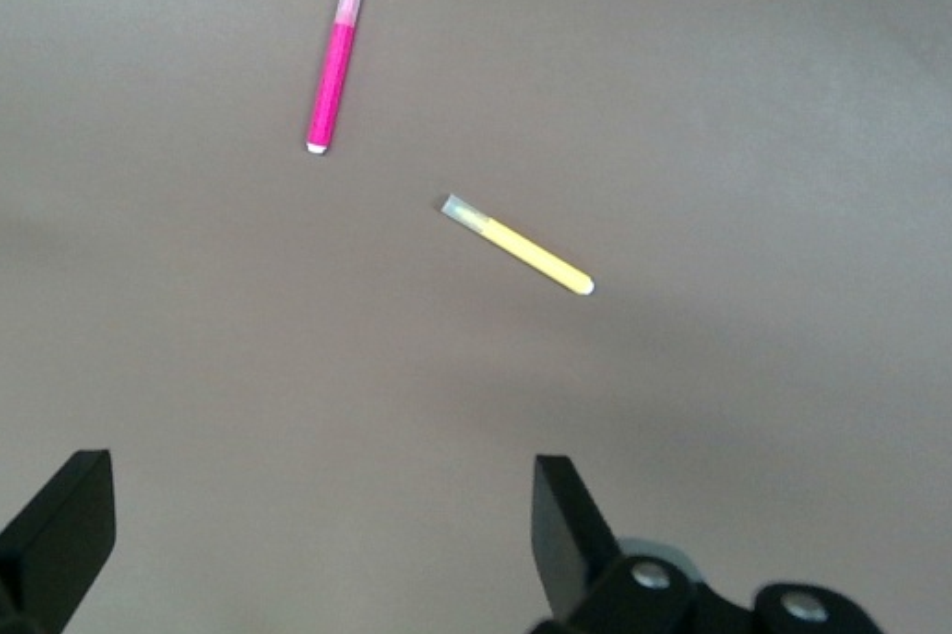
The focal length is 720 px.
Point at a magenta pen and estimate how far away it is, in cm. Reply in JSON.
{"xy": [334, 63], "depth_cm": 53.5}
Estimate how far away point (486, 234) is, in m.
0.554
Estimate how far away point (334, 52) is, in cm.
53.4
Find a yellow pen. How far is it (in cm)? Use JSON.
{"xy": [467, 214], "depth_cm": 55.2}
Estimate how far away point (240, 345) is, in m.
0.582
